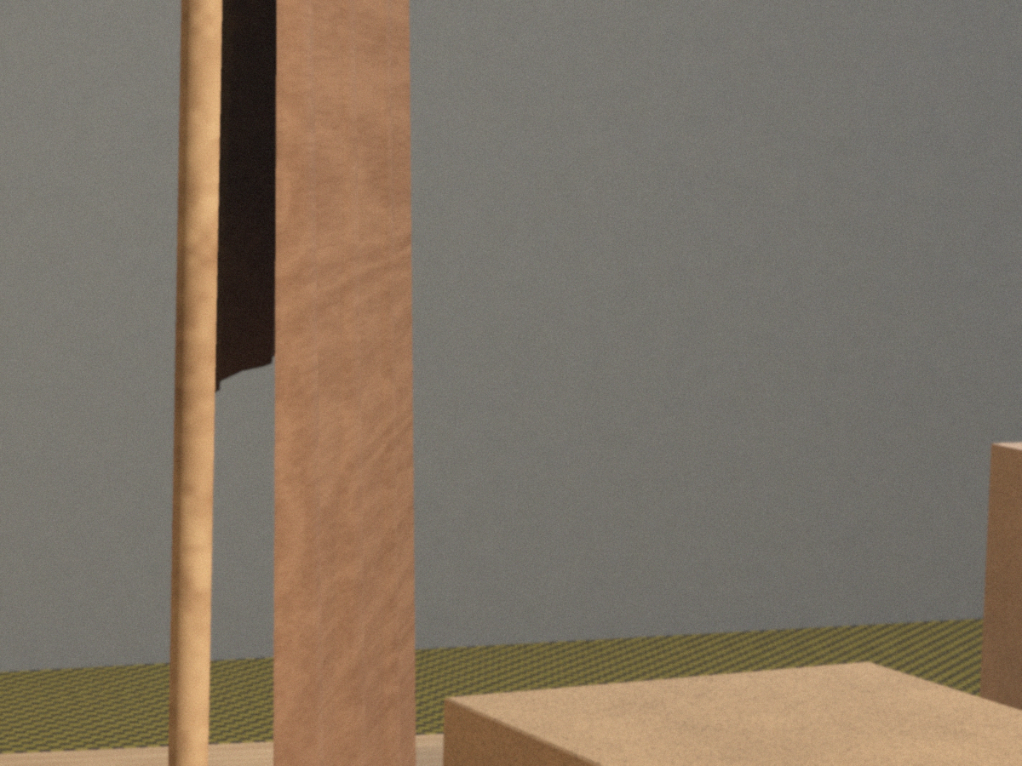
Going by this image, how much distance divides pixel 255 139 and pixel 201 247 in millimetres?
94

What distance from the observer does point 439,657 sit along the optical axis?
4354mm

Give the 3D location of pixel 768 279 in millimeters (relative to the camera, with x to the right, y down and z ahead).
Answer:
(430, -173, 4603)

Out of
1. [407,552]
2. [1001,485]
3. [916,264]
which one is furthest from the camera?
[916,264]

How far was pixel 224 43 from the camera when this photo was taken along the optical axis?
46.5cm

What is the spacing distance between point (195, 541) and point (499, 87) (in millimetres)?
3986

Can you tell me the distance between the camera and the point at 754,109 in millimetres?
4560

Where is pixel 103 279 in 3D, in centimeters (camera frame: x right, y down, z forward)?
(-61.3, -15.6, 415.0)

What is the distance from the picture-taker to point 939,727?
3.122 ft

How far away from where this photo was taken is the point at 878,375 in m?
4.707

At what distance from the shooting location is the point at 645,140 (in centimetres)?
448.6

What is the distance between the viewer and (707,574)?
15.134 feet

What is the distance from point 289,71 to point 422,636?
13.090ft

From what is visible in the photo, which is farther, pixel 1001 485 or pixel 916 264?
pixel 916 264

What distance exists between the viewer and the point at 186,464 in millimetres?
419

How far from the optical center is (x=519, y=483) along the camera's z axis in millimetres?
4459

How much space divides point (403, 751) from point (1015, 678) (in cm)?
50.4

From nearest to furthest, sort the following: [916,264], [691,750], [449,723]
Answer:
[691,750]
[449,723]
[916,264]

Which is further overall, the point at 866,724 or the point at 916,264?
the point at 916,264

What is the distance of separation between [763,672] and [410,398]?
443 millimetres

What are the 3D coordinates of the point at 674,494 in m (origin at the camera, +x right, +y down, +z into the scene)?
(0.270, 0.184, 4.573)

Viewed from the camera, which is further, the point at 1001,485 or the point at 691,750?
the point at 1001,485

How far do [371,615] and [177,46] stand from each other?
3673 millimetres
